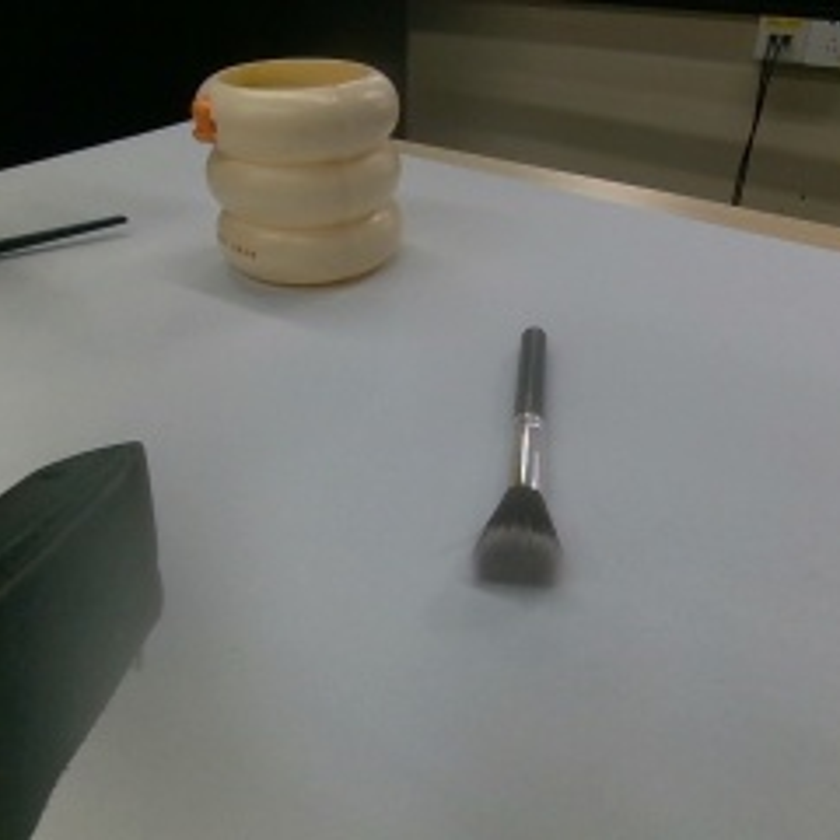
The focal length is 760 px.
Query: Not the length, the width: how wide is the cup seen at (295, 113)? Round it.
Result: 10 cm
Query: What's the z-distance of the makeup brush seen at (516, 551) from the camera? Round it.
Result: 23 cm
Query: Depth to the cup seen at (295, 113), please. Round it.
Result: 35 cm
